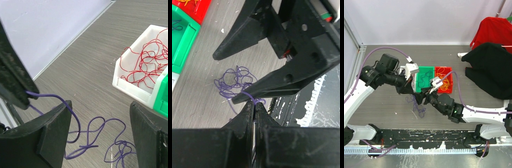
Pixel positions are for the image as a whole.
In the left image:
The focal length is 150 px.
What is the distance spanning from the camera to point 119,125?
0.344 meters

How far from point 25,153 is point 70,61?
53.1 centimetres

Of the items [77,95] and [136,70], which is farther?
[77,95]

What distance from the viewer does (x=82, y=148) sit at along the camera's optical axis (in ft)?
1.168

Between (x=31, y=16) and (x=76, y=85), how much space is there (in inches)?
13.36

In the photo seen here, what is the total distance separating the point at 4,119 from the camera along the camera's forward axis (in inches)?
21.98

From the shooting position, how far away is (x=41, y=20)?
636 mm

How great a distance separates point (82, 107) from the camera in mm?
427

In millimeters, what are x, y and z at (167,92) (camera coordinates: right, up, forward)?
(166, -17, 284)

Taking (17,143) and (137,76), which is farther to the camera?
(137,76)

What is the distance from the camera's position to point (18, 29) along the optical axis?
0.599m

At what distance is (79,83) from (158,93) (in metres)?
0.267

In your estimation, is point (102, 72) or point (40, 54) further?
point (40, 54)

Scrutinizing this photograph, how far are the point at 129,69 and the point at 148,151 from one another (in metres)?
0.314

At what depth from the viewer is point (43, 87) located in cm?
56.4

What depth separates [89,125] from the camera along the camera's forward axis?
1.255ft

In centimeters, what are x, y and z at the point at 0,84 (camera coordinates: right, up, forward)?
(-5.1, 0.0, 10.0)
